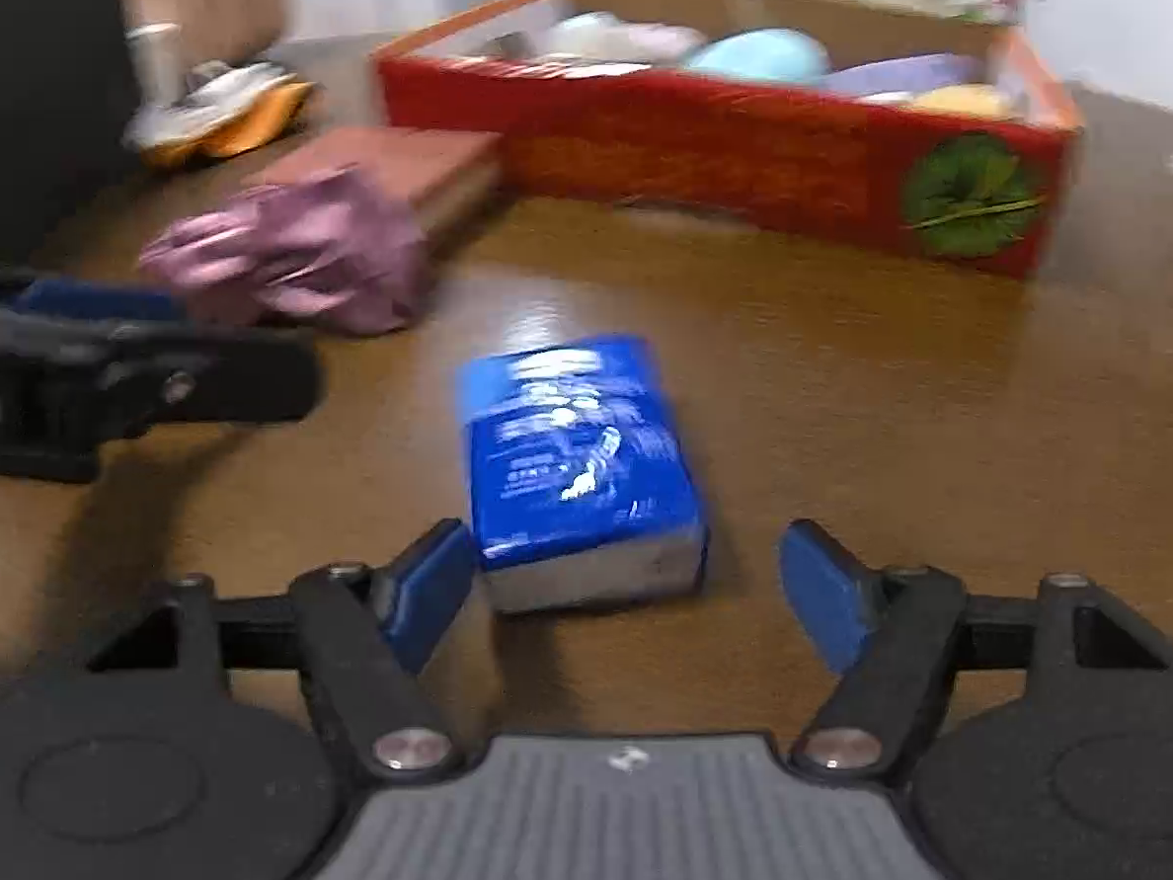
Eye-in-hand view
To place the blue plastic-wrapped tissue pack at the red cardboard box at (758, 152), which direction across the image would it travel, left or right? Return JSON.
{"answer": "right"}

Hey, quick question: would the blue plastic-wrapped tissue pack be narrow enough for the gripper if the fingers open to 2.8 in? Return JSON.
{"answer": true}

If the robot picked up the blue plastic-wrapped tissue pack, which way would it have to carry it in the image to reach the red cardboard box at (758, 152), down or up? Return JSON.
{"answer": "up"}

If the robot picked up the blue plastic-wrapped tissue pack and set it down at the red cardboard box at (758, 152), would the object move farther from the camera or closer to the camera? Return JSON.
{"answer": "farther"}

